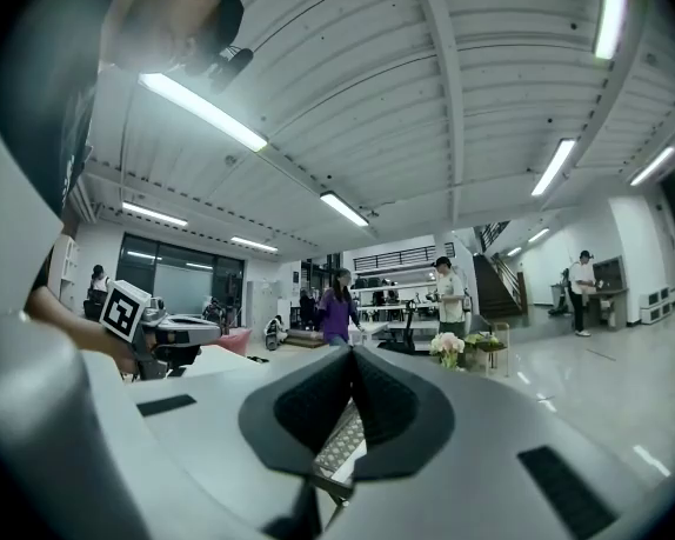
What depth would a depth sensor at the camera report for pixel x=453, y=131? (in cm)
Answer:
124 centimetres.
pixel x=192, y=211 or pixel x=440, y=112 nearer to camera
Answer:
Pixel x=440, y=112.
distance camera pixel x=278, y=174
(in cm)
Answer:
222 centimetres.
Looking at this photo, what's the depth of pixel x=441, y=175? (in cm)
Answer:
216 centimetres.
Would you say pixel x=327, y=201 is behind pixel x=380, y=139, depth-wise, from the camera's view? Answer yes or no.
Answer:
Yes.
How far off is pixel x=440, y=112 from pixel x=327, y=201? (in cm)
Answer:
170 centimetres.
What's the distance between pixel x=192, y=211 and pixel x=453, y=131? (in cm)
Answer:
403 centimetres.
